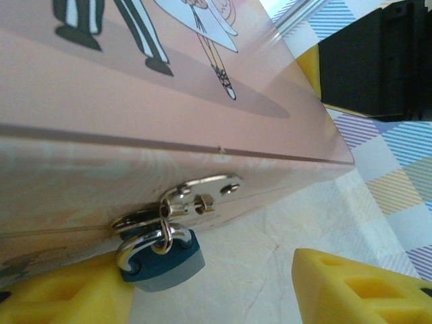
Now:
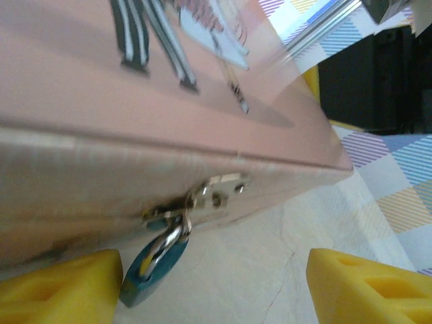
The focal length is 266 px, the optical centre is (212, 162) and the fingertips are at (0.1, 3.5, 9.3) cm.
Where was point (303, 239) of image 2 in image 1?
[288, 230]
